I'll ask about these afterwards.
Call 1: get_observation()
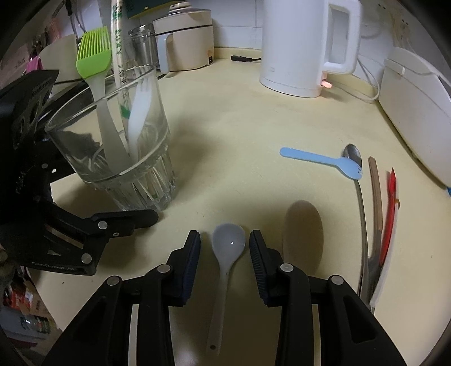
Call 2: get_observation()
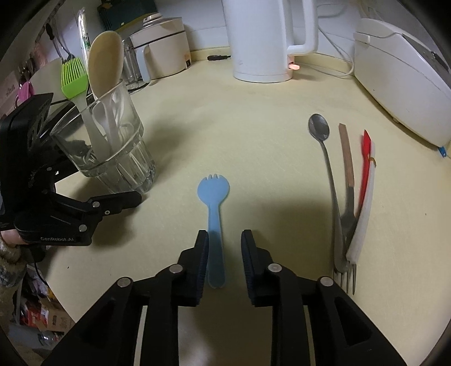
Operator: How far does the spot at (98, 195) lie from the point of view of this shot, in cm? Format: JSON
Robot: {"answer_cm": 18.6}
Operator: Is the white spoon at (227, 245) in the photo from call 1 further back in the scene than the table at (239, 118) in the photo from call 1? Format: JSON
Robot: {"answer": false}
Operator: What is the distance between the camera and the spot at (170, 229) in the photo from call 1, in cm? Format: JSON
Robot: {"answer_cm": 13.7}
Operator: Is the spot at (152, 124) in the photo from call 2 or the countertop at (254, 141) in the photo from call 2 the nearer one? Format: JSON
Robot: {"answer": "countertop at (254, 141) in the photo from call 2"}
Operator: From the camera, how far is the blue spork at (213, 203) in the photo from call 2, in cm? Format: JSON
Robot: {"answer_cm": 15.3}
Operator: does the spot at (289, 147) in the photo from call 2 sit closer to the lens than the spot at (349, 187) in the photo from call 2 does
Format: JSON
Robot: {"answer": false}
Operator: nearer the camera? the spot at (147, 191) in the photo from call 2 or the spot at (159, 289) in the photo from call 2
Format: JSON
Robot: {"answer": "spot at (159, 289) in the photo from call 2"}
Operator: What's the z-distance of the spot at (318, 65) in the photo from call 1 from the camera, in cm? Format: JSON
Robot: {"answer_cm": 21.2}
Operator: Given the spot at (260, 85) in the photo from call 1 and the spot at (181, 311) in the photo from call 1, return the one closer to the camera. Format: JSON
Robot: {"answer": "spot at (181, 311) in the photo from call 1"}
